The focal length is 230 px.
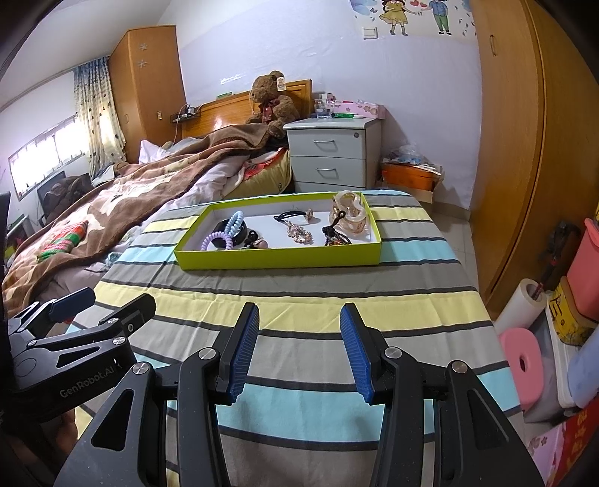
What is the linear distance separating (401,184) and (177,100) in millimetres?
2228

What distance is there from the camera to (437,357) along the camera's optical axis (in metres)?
0.17

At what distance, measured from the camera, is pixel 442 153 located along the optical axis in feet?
3.58

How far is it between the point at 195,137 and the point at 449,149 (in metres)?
2.10

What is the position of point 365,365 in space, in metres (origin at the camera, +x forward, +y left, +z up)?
(0.072, -0.024, -0.040)

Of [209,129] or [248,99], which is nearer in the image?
[248,99]

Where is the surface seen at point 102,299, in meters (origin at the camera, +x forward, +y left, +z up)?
(0.271, 0.323, -0.078)

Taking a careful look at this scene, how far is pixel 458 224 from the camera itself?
46.65 inches

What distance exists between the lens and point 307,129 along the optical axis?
0.97 meters

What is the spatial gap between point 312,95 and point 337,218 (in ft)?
4.47

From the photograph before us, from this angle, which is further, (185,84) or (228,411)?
(185,84)

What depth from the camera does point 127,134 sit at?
5.846 feet

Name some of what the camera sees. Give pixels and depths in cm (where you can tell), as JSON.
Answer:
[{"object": "lime-green tray", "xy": [279, 259], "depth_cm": 28.0}, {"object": "lilac coil hair tie", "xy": [219, 240]}, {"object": "gold leaf clip", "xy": [300, 233], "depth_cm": 34.0}, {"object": "pale blue coil tie", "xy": [234, 220]}]

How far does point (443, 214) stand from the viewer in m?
1.28

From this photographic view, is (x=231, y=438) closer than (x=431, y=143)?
Yes

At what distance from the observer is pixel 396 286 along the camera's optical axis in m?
0.24

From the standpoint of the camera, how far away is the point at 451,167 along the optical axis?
3.619ft

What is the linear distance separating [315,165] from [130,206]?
0.85 metres
